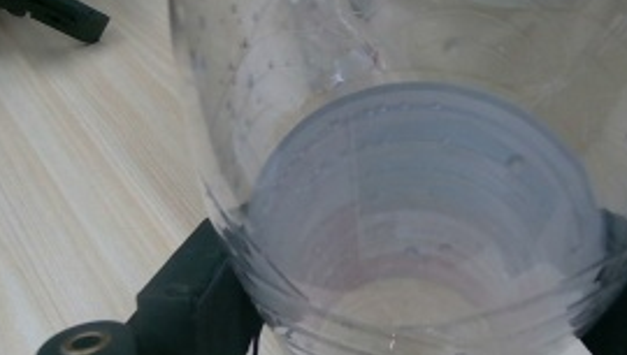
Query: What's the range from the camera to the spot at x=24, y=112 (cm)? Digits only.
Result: 32.1
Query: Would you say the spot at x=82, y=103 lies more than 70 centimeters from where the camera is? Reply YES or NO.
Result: NO
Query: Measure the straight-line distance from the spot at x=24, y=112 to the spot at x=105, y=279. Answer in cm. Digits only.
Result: 13.9
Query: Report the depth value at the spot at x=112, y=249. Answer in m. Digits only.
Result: 0.253
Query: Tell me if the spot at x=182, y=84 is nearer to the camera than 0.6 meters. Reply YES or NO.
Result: YES
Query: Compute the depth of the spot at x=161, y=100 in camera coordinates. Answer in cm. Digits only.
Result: 32.0
